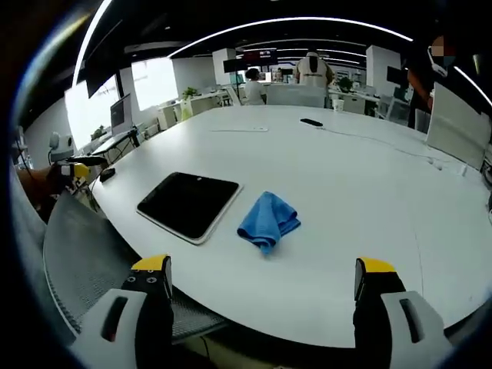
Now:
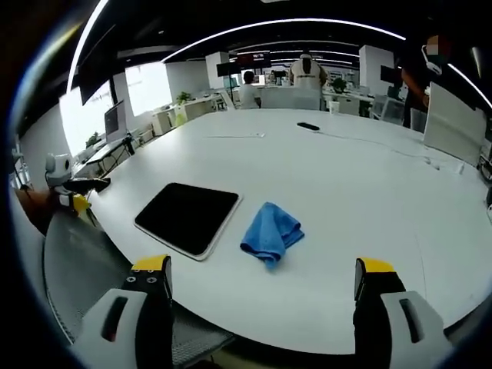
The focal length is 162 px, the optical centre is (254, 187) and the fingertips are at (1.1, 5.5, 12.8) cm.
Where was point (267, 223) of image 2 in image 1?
[265, 211]
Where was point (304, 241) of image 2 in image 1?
[301, 230]
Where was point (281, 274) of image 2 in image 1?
[276, 261]
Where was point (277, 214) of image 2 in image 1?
[275, 202]
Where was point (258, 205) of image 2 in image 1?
[257, 194]
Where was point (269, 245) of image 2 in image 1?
[265, 231]
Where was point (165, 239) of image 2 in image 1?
[165, 224]
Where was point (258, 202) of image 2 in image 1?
[258, 191]
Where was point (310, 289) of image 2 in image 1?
[305, 277]
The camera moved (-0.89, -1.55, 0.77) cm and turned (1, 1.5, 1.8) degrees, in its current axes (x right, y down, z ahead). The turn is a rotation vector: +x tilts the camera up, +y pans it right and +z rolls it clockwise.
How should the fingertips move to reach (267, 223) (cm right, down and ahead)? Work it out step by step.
Match in image 1: (265, 211)
Lens distortion: too large to triangulate
Depth by eye: about 25.0 cm
Right of the camera: about 2.1 cm
Down from the camera: about 5.7 cm
From the fingertips = (right, down, depth) - fingertips = (2.1, 5.7, 25.0) - (1.1, 5.5, 12.8) = (1.0, 0.2, 12.2) cm
If I closed now, would that point be between the fingertips? no
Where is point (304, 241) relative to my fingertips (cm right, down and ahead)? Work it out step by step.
Match in image 1: (301, 230)
Lens distortion: too large to triangulate
Depth by eye: about 23.5 cm
Right of the camera: about 7.8 cm
Down from the camera: about 8.6 cm
From the fingertips = (right, down, depth) - fingertips = (7.8, 8.6, 23.5) - (1.1, 5.5, 12.8) = (6.7, 3.1, 10.7) cm
If I closed now, would that point be between the fingertips? no
